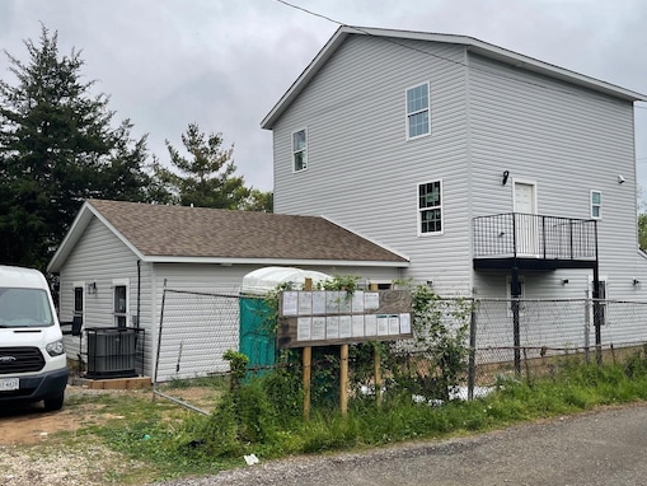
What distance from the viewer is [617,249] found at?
60.7 feet

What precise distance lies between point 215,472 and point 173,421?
2404 mm

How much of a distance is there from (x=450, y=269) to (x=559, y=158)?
199 inches

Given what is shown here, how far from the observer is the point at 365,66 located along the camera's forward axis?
17.6 metres

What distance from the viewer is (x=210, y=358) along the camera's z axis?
41.1 ft

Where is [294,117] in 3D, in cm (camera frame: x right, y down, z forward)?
(-104, -439, 2005)

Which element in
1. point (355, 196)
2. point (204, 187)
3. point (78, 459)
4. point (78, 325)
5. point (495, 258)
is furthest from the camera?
point (204, 187)

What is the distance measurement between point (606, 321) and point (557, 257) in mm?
3334

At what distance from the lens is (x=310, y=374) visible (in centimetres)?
679

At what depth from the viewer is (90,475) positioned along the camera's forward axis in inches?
205

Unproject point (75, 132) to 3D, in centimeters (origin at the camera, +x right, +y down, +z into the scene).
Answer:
(-1074, -477, 2418)

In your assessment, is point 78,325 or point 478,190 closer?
point 78,325

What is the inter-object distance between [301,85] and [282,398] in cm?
1486

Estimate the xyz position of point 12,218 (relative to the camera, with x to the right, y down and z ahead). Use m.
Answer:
(-11.60, -0.93, 20.60)

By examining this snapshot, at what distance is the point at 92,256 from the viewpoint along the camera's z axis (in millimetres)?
14502

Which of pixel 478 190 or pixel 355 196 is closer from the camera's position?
pixel 478 190

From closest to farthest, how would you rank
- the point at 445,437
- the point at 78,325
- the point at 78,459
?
1. the point at 78,459
2. the point at 445,437
3. the point at 78,325

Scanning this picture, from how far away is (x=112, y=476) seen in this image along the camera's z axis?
17.0ft

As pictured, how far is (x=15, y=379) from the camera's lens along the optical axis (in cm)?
741

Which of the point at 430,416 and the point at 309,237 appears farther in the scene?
the point at 309,237

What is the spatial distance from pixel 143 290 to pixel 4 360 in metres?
4.85

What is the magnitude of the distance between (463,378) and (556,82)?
40.1 ft

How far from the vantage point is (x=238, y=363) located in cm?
612
